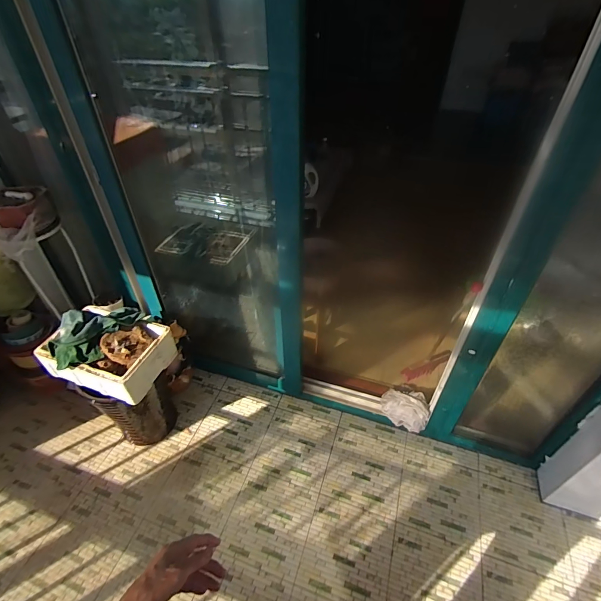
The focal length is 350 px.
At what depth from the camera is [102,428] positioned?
1643mm

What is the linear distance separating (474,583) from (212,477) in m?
1.023

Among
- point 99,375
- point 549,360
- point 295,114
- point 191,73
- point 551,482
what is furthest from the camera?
point 191,73

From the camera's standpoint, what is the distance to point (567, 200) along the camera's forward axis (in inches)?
31.84

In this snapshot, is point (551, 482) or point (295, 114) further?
point (551, 482)

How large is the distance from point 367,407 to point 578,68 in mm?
1363

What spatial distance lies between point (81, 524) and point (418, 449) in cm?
138.2

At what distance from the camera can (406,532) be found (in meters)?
1.297

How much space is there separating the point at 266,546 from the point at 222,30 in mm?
2725

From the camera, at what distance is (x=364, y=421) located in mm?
1616

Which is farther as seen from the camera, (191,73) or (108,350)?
(191,73)

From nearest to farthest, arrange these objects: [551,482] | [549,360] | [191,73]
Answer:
1. [551,482]
2. [549,360]
3. [191,73]

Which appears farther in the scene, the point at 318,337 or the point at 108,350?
the point at 318,337

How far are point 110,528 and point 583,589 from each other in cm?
169.0

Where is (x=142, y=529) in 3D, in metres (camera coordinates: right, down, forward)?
(-0.594, 0.860, 1.307)

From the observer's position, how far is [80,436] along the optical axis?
1.592 m

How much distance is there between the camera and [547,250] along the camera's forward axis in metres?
0.912

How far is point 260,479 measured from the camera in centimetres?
143.6

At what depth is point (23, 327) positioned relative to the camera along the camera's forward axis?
1563mm

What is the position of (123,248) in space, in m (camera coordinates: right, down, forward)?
(-0.743, -0.216, 1.459)

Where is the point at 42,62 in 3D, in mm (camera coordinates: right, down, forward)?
(-775, -714, 1044)

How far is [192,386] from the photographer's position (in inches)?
69.19

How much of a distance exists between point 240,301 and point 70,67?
1363mm
